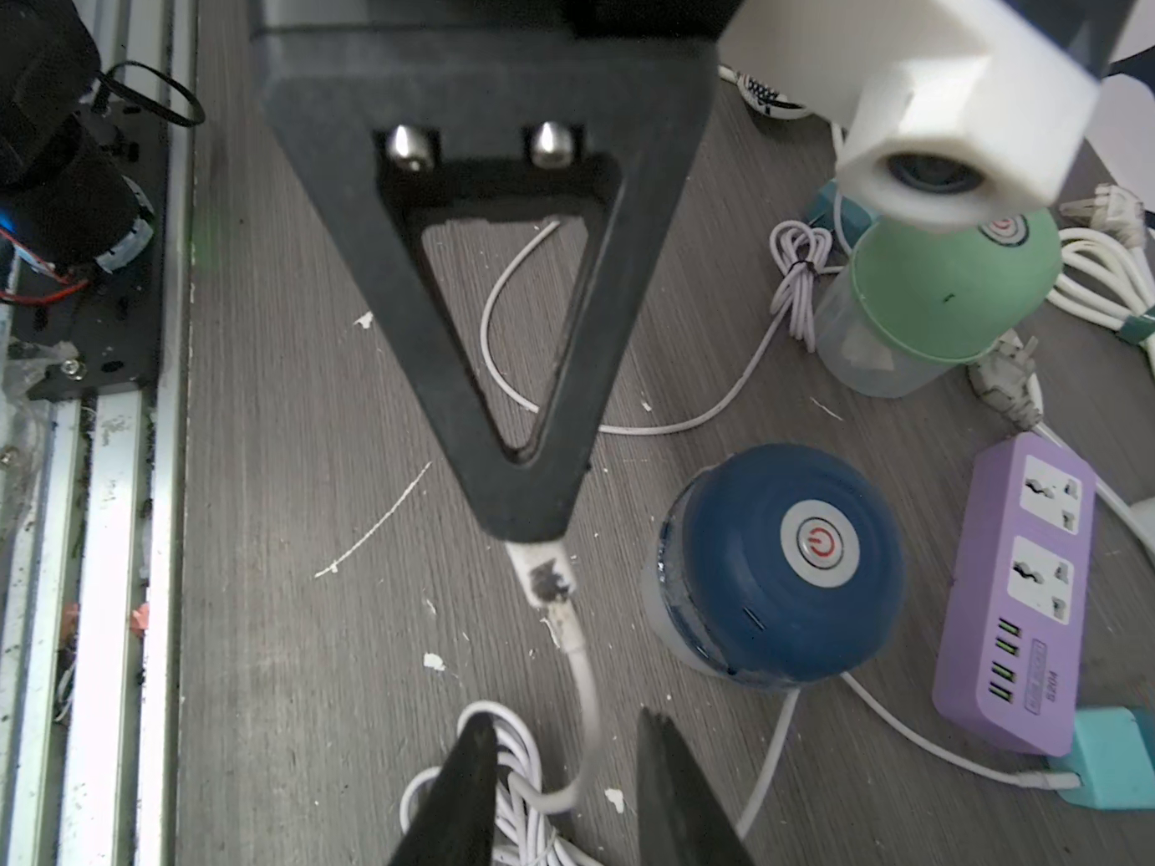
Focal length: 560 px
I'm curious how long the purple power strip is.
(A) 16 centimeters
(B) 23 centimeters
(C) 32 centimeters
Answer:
A
